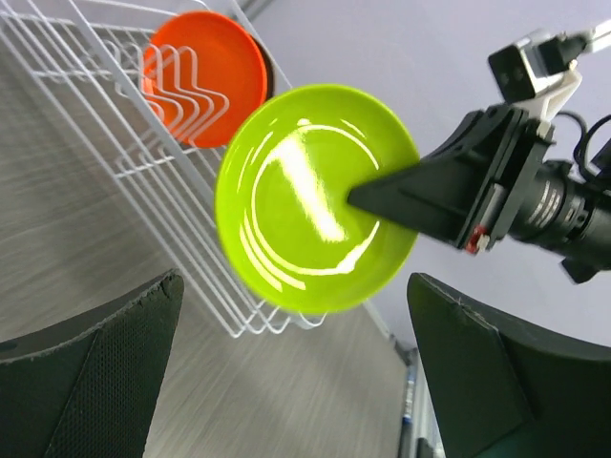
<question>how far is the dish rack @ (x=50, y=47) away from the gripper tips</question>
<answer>About 39.8 centimetres.</answer>
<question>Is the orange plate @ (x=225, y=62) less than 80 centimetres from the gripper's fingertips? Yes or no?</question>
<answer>Yes.</answer>
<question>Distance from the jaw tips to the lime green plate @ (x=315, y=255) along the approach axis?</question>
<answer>About 6.7 centimetres.</answer>
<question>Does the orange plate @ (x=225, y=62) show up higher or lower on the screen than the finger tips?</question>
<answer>Higher.</answer>
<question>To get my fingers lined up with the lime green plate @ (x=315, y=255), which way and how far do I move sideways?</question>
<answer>Right by 1.0 centimetres.</answer>
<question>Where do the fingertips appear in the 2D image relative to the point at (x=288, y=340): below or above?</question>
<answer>Above.</answer>
